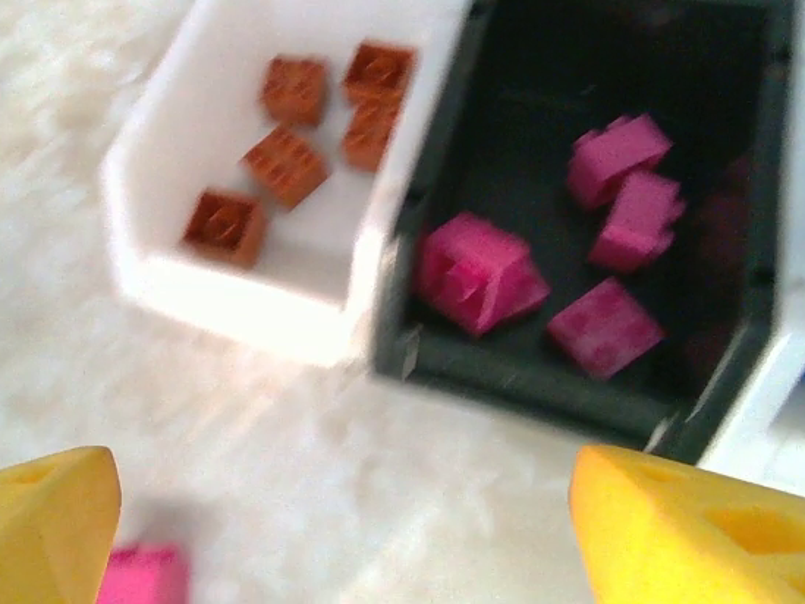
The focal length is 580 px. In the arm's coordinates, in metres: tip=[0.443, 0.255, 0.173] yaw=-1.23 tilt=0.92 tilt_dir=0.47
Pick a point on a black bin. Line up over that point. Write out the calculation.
Black bin: at (533, 381)
Where the gripper would land: (409, 514)
Offset right in the picture ≈ 0.050 m
Offset up in the picture ≈ 0.042 m
Picture right, in the arm's axes = (cos(yaw), sin(yaw)) = (cos(-1.23), sin(-1.23)) = (0.334, -0.942)
Picture up, in the arm's axes = (-sin(yaw), cos(yaw)) = (0.942, 0.334)
Move = offset right × picture right + offset up × picture up = 0.050 × (0.334, -0.942) + 0.042 × (0.942, 0.334) = (0.056, -0.033) m
New position = tip + move = (0.443, 0.255) + (0.056, -0.033) = (0.499, 0.222) m
Distance to move = √(0.056² + (-0.033)²) = 0.065 m
Already lined up (within 0.02 m)? 0.065 ≥ 0.02, so no
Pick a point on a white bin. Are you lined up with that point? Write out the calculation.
White bin: at (241, 298)
Where the gripper would land: (409, 514)
Offset right in the picture ≈ -0.063 m
Offset up in the picture ≈ 0.082 m
Picture right, in the arm's axes = (cos(yaw), sin(yaw)) = (cos(-1.23), sin(-1.23)) = (0.334, -0.942)
Picture up, in the arm's axes = (-sin(yaw), cos(yaw)) = (0.942, 0.334)
Move = offset right × picture right + offset up × picture up = -0.063 × (0.334, -0.942) + 0.082 × (0.942, 0.334) = (0.056, 0.087) m
New position = tip + move = (0.443, 0.255) + (0.056, 0.087) = (0.499, 0.342) m
Distance to move = √(0.056² + 0.087²) = 0.103 m
Lined up (within 0.02 m)? 0.103 ≥ 0.02, so no
